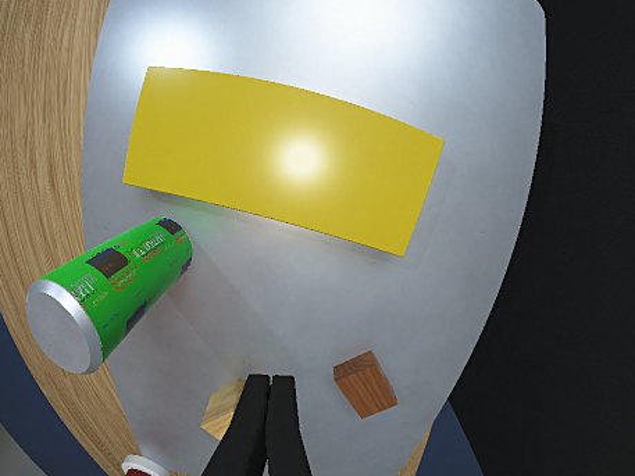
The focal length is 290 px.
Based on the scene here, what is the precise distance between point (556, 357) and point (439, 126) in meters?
0.566

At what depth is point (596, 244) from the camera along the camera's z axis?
34.4 centimetres

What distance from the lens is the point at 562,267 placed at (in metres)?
0.438

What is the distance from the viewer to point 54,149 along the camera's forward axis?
0.619 ft

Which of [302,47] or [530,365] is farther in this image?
[530,365]

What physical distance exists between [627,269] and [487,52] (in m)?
0.406

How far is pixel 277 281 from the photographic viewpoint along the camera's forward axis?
0.230m

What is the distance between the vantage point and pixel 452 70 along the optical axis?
189mm

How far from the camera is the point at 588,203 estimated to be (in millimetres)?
360

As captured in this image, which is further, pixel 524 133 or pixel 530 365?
pixel 530 365

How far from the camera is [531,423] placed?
1.501ft

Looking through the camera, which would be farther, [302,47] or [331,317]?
[331,317]

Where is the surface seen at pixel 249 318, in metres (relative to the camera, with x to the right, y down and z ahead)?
(-0.059, 0.069, 0.239)

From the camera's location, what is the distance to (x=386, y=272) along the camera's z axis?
0.758ft

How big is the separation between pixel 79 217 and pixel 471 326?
39.0cm

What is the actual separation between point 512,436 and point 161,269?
86.6 centimetres

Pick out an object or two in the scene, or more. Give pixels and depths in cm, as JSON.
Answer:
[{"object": "block", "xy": [364, 385], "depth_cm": 23.6}, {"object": "can", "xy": [106, 293], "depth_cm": 10.9}, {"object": "box", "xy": [281, 154], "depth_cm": 17.7}]

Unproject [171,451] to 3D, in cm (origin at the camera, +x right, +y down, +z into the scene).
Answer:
(-20.9, 29.7, 29.5)
